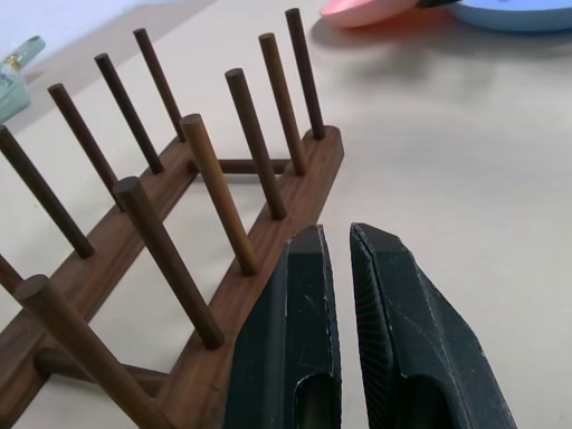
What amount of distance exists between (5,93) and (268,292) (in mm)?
512

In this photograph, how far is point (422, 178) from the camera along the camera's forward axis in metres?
0.242

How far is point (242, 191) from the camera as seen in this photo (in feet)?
0.881

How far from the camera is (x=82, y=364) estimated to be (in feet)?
0.395

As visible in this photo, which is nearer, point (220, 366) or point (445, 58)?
point (220, 366)

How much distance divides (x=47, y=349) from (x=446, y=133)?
0.795 feet

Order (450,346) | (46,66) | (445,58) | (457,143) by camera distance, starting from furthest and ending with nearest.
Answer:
1. (46,66)
2. (445,58)
3. (457,143)
4. (450,346)

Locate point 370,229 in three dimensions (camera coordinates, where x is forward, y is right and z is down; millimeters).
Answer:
(91, 17, 3)

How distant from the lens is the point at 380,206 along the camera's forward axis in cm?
23.4

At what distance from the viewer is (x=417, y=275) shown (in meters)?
0.075

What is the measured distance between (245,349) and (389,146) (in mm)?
226

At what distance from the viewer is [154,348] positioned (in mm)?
199

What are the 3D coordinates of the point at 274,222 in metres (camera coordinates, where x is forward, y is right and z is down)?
(0.217, -0.006, 0.004)

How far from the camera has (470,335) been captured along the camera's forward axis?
6.7cm

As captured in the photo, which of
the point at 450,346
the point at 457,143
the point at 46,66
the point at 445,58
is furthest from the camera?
the point at 46,66

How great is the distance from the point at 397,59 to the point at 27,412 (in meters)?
0.340

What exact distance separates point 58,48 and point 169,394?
2.177 feet

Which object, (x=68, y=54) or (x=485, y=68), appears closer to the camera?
(x=485, y=68)

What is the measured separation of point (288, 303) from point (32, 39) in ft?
1.967

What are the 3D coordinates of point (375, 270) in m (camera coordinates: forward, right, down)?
(0.076, 0.015, 0.010)

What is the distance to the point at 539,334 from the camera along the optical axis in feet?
0.527

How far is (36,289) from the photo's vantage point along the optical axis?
0.346 ft

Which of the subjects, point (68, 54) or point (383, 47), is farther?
point (68, 54)
